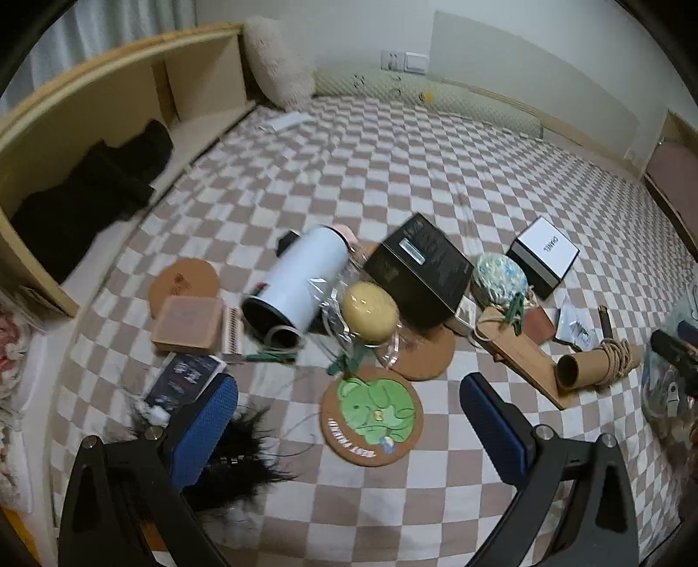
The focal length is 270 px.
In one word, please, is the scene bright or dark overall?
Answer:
Bright
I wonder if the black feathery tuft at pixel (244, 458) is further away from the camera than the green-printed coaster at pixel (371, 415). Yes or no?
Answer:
No.
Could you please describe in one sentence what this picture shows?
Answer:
A robot gripper with two fingers is above a bed with a checked cover, where boxes, round coasters, a tumbler-like cylinder and various small items are spread out.
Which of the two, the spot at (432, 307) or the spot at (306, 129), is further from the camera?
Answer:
The spot at (306, 129).
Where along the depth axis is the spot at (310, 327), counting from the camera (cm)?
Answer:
28.2 cm.
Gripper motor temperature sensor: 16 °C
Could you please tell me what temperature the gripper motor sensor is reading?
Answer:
The gripper motor temperature sensor reads 16 °C.
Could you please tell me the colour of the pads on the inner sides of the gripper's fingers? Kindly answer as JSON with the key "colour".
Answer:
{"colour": "blue"}
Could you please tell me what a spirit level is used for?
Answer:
Checking whether surfaces are level
